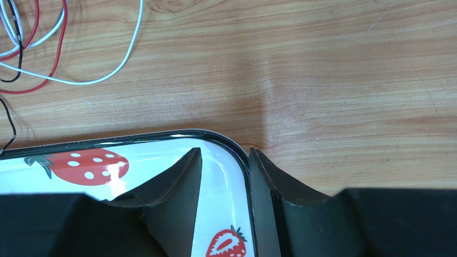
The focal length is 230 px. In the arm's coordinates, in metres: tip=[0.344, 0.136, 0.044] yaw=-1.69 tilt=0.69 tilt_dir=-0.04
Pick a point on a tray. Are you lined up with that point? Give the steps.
Tray: at (161, 136)
Going straight down, the gripper lands at: (225, 149)
Gap right in the picture ≈ -0.044 m
Gap up in the picture ≈ 0.010 m
Picture right, in the arm's axes = (cos(yaw), sin(yaw)) = (cos(-1.69), sin(-1.69)) = (-0.119, -0.993)
Picture up, in the arm's axes = (-sin(yaw), cos(yaw)) = (0.993, -0.119)
Move = gap right × picture right + gap up × picture up = -0.044 × (-0.119, -0.993) + 0.010 × (0.993, -0.119) = (0.015, 0.043) m
Goal = tip + move = (0.344, 0.136) + (0.015, 0.043) = (0.359, 0.179) m
Distance to move = √(0.015² + 0.043²) = 0.046 m
Lined up (within 0.02 m)? 0.046 ≥ 0.02, so no
